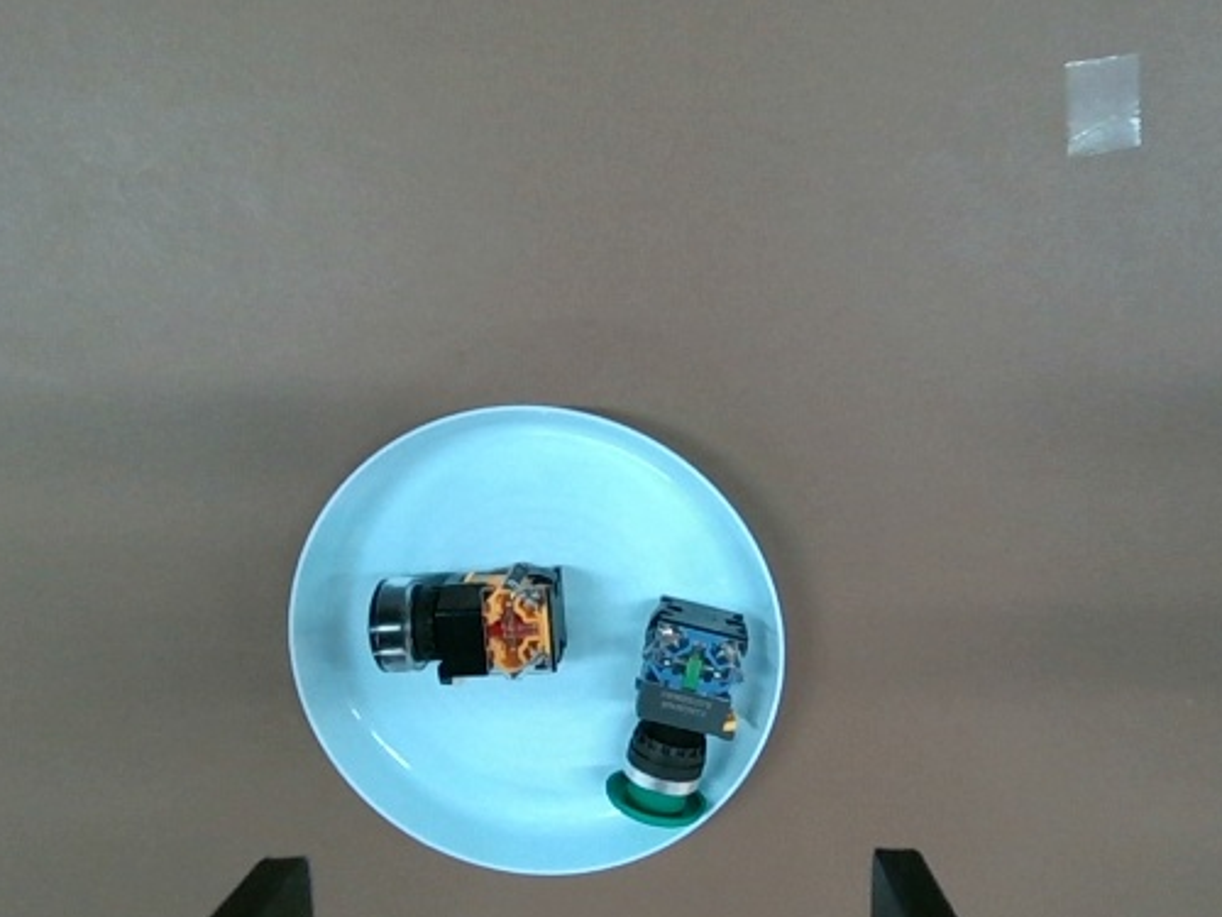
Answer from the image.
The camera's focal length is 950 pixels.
(1) What does the light blue plate at (490,771) measure across? A rough figure will do.
Solution: It measures about 19cm.
(2) Compute the depth of the light blue plate at (490,771) in camera coordinates. A rough figure will do.
Solution: That's 38cm.
